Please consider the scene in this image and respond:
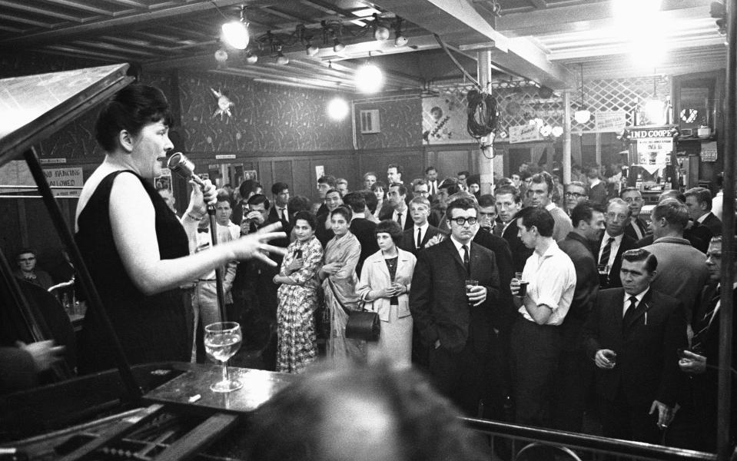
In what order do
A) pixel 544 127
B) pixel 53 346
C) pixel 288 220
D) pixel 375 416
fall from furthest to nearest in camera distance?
pixel 544 127, pixel 288 220, pixel 53 346, pixel 375 416

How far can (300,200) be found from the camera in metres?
7.26

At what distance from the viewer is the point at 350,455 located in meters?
0.56

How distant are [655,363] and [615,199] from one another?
6.77ft

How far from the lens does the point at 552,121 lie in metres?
13.8

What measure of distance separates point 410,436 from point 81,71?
1.21 m

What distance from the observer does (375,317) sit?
441 cm

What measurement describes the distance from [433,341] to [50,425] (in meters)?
3.02

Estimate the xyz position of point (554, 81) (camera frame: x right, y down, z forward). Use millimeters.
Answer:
(3501, -2813, 11297)

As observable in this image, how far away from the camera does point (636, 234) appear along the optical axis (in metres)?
5.82

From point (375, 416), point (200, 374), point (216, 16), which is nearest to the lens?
point (375, 416)

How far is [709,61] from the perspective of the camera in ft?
38.0

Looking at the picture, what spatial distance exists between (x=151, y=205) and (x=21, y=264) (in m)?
5.38

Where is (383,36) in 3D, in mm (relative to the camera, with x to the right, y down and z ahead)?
(165, -2186, 6762)

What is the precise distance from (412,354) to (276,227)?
3.36 m

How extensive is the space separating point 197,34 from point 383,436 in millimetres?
7851

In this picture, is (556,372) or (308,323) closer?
(556,372)

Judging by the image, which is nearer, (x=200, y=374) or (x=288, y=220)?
(x=200, y=374)

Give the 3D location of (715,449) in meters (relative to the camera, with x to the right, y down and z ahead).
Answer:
(1.82, 1.15, 3.14)

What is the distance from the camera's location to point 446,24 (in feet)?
19.9

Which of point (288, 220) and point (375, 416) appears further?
point (288, 220)

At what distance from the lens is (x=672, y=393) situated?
3.31m

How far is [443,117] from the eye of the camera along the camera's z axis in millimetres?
14664
